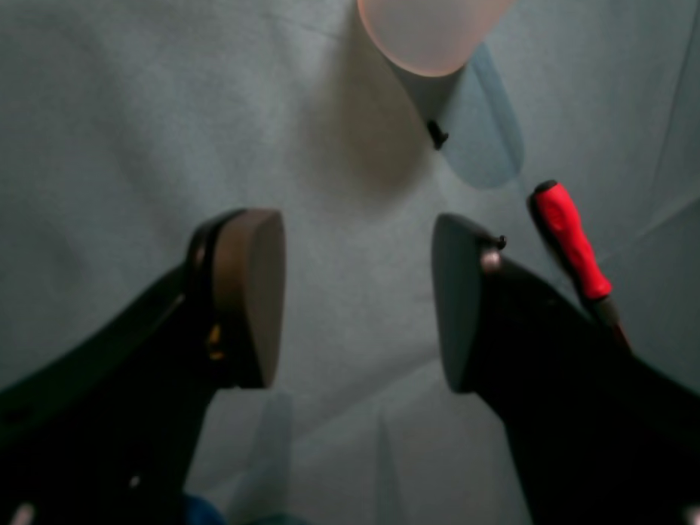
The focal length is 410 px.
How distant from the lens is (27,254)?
169 millimetres

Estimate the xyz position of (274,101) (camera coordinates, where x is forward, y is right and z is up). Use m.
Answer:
(0.218, -0.039, 0.085)

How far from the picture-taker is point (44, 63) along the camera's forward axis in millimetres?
181

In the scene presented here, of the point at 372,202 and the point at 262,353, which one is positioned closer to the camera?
the point at 262,353

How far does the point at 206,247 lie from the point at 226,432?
0.135 meters

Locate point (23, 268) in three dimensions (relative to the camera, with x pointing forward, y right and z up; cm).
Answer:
(16.7, -13.1, -0.3)

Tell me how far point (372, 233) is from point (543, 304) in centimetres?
15.6

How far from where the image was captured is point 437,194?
247mm

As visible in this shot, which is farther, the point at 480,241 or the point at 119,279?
the point at 119,279

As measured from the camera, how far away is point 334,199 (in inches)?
8.75

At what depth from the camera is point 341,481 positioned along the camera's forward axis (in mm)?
201

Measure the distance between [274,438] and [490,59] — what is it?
27.0cm

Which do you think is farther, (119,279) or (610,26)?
(610,26)

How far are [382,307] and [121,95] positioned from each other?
16.2 cm

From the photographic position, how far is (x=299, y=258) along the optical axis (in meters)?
0.210

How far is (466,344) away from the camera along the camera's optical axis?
0.279 ft

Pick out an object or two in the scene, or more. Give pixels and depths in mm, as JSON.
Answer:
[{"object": "red-handled screwdriver", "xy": [573, 242], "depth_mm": 262}, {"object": "bare table cloth", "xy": [61, 145], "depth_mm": 179}]

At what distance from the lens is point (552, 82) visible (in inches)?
11.77
